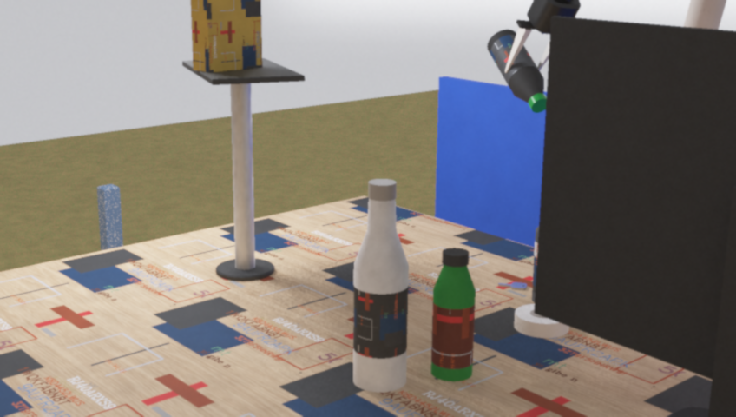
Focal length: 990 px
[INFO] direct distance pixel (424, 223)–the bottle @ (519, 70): 0.3 metres
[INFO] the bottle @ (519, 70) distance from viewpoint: 1.6 metres
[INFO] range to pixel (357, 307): 1.1 metres
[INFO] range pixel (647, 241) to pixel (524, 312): 0.3 metres
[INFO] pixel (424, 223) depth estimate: 1.7 metres
